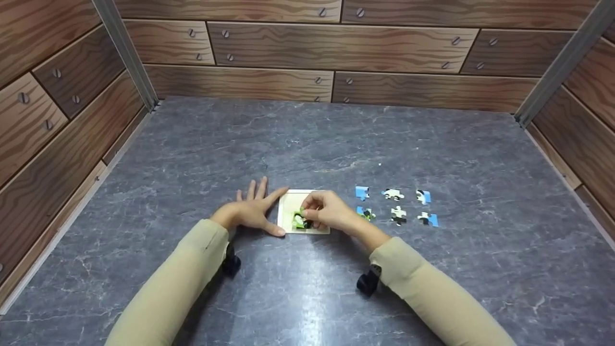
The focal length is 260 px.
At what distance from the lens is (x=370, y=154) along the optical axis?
0.684m

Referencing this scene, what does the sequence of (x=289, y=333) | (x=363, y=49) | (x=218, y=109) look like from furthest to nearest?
(x=218, y=109) → (x=363, y=49) → (x=289, y=333)

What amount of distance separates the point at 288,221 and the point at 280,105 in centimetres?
41.9

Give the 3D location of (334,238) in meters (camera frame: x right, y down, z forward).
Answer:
(0.074, 0.143, 0.526)

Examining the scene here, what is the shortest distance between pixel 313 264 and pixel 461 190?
0.393 meters

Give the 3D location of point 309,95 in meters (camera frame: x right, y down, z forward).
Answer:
(0.037, -0.229, 0.827)

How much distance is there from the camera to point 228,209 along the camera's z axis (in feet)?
1.524

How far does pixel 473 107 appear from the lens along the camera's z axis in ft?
2.716

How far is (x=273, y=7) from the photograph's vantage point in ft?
2.154

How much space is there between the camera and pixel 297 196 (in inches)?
23.28

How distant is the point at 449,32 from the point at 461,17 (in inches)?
1.51

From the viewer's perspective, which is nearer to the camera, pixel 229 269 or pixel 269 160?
pixel 229 269

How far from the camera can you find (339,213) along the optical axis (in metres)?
0.457

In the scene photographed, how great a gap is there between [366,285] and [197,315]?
0.287 meters

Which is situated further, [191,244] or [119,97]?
[119,97]

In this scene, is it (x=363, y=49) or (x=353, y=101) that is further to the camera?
(x=353, y=101)

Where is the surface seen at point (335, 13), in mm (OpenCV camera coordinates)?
(95, -386, 656)

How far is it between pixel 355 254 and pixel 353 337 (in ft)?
0.450

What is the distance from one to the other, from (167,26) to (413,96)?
74.0cm

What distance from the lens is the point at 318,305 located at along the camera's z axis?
1.457 ft

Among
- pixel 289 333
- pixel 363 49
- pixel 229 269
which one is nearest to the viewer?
pixel 289 333

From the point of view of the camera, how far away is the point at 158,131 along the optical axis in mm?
745

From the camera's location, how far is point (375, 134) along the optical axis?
73.8cm
